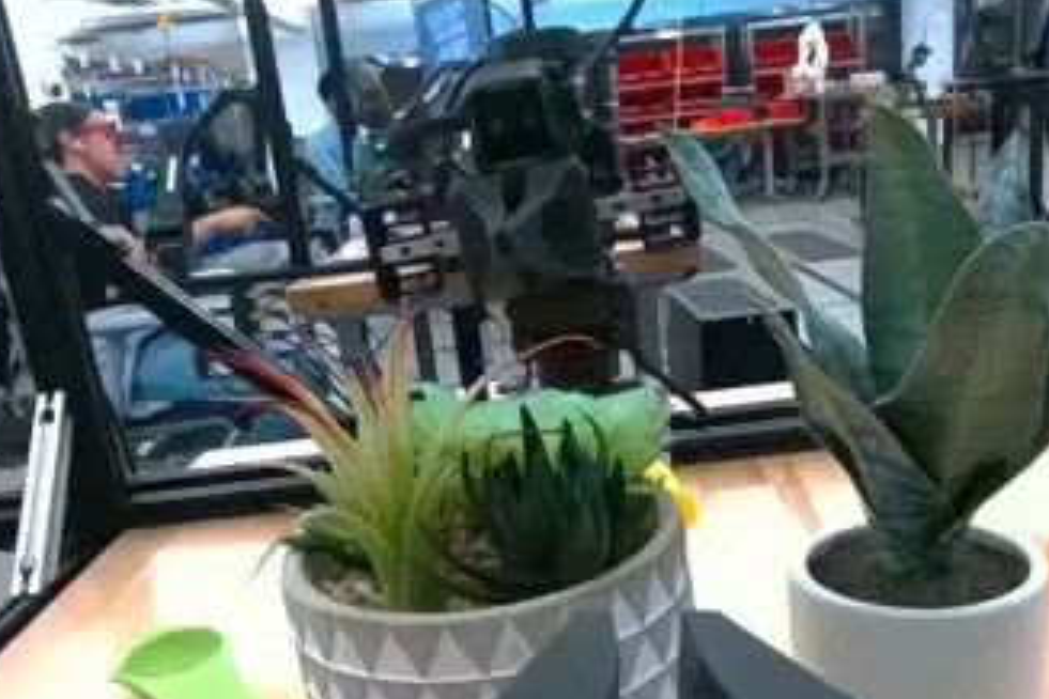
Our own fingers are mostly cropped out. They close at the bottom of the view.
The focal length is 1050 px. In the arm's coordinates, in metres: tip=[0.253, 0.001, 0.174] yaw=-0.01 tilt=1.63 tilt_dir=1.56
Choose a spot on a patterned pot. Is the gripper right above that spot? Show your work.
Patterned pot: pixel (409, 671)
Where the gripper would land: below the picture
Gap right in the picture ≈ -0.064 m
Gap up in the picture ≈ 0.158 m
Picture right, in the arm's axes = (cos(yaw), sin(yaw)) = (cos(-0.01), sin(-0.01)) = (1.000, -0.010)
Picture up, in the arm's axes = (-sin(yaw), cos(yaw)) = (0.010, 1.000)
Move = gap right × picture right + gap up × picture up = -0.064 × (1.000, -0.010) + 0.158 × (0.010, 1.000) = (-0.062, 0.159) m
Target = tip + move = (0.253, 0.001) + (-0.062, 0.159) = (0.191, 0.160) m
Length of the move = √((-0.062)² + 0.159²) = 0.171 m
Lined up (within 0.02 m)? 0.171 ≥ 0.02, so no
